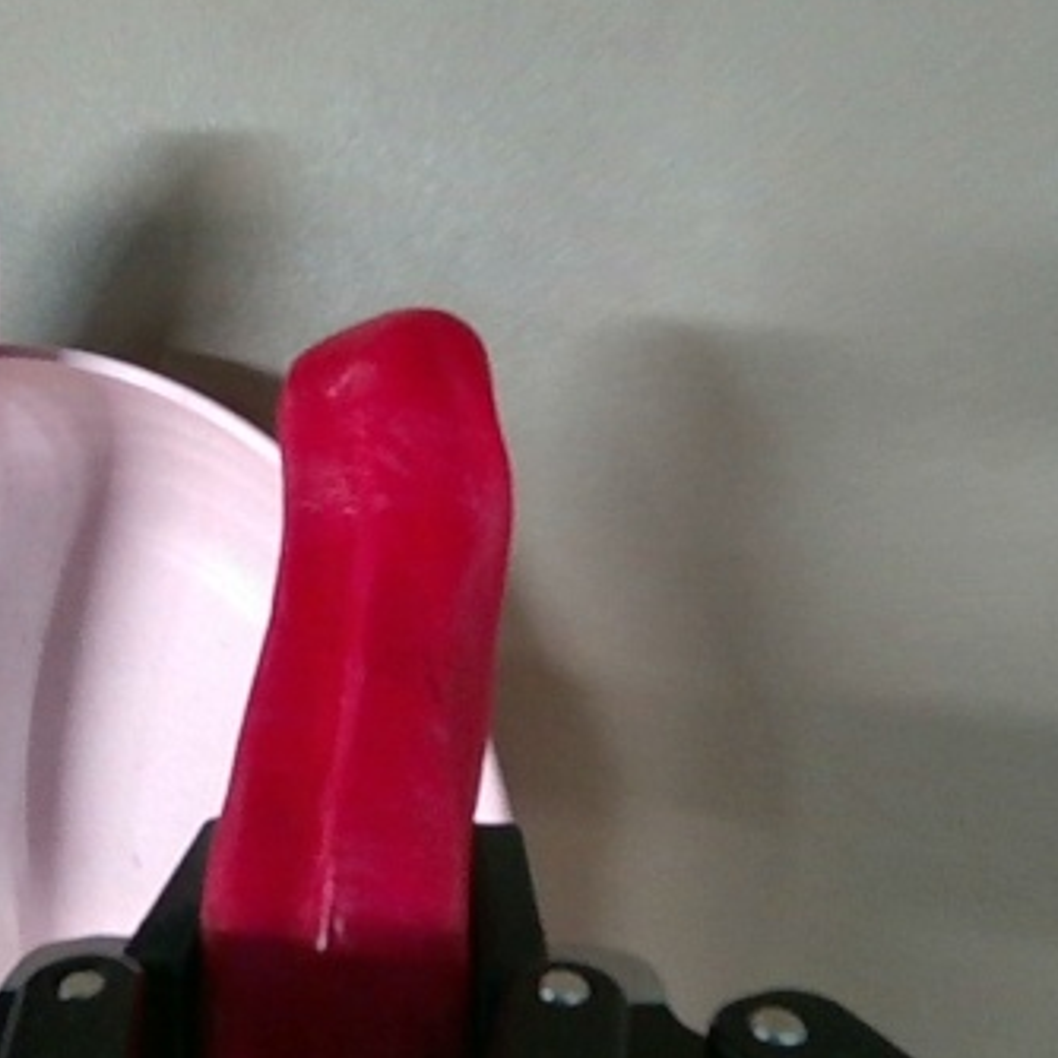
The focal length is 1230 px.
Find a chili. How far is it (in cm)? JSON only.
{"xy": [365, 717], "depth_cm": 12.6}
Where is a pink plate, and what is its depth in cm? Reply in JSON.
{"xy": [93, 625], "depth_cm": 25.2}
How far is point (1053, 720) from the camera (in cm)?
20.5
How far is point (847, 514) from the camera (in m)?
0.211
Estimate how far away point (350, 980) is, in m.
0.116
